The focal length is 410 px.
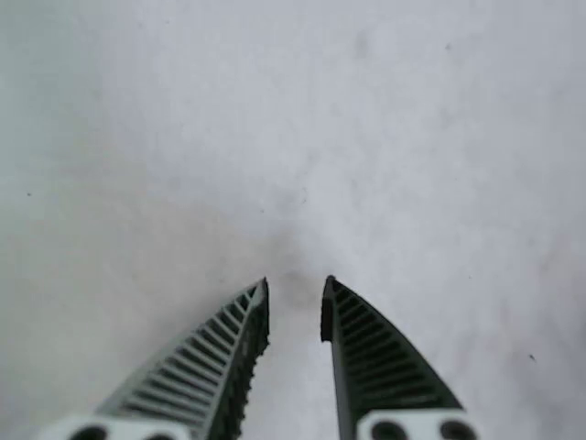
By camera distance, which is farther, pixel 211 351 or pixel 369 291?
pixel 369 291

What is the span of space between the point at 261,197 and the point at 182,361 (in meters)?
0.066

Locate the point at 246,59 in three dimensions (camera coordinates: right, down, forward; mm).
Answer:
(-16, -56, 143)

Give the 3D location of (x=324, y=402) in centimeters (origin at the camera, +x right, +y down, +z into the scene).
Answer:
(1.1, 6.3, 14.3)

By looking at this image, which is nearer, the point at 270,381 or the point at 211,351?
the point at 211,351

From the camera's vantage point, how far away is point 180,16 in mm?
144

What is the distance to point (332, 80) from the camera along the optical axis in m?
0.142

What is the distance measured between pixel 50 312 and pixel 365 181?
120 mm

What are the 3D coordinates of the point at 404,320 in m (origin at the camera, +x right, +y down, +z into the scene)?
(0.038, 0.034, 0.142)

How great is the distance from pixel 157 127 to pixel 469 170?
0.108m

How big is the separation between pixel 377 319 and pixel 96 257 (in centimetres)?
10.0

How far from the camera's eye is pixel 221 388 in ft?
0.286

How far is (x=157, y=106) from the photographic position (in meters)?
0.145

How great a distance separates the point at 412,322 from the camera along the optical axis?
5.57 inches

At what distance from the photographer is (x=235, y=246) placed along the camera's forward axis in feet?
0.472

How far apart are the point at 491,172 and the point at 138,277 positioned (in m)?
0.126

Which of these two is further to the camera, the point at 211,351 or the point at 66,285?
the point at 66,285

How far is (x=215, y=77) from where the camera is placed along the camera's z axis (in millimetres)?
144

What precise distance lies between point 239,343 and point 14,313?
0.324ft

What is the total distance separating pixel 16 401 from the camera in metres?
0.148

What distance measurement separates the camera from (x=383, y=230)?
0.465 ft
